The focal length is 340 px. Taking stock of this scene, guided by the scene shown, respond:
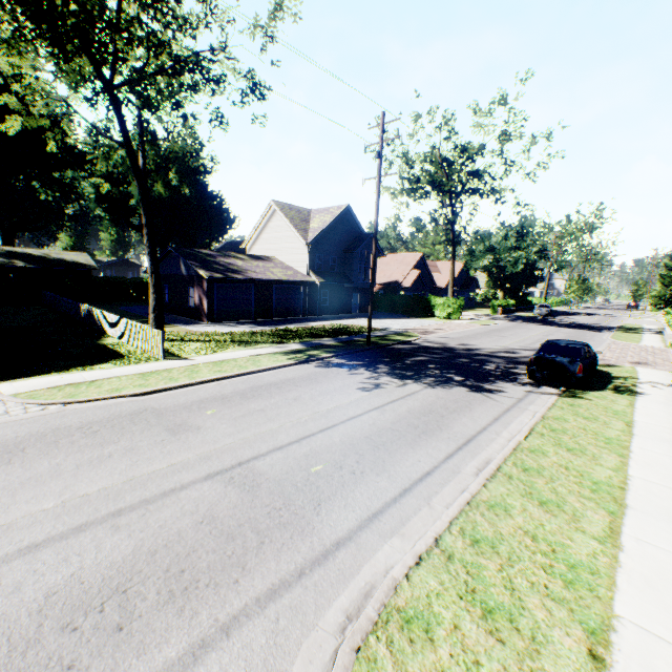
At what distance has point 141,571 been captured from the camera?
4.11 m

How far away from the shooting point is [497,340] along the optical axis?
2331 centimetres

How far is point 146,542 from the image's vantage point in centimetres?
457

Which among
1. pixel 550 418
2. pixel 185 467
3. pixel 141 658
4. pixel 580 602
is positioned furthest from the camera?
pixel 550 418

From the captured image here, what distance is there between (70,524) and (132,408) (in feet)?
14.8

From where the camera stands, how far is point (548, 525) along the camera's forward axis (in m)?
5.14

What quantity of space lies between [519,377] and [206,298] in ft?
69.4

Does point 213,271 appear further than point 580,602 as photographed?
Yes

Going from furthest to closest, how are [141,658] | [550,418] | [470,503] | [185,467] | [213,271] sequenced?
[213,271] > [550,418] > [185,467] > [470,503] > [141,658]

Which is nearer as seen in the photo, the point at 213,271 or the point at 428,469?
the point at 428,469

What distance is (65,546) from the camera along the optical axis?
14.5 ft

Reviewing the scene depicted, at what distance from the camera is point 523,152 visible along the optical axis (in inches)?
1225

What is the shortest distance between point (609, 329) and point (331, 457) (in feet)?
129

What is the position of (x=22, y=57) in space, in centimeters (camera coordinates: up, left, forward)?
(1231, 1384, 1484)

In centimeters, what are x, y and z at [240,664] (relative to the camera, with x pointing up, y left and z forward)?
(-311, 90, 319)

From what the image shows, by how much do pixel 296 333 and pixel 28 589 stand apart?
1862 centimetres

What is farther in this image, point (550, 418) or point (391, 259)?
point (391, 259)

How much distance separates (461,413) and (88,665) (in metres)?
8.98

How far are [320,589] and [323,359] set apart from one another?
38.6 feet

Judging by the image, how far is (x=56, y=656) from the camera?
318cm

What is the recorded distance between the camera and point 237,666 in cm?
317

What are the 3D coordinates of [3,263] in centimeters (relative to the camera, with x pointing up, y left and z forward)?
(838, 3814, 3856)

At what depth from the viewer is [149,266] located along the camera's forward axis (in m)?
17.2
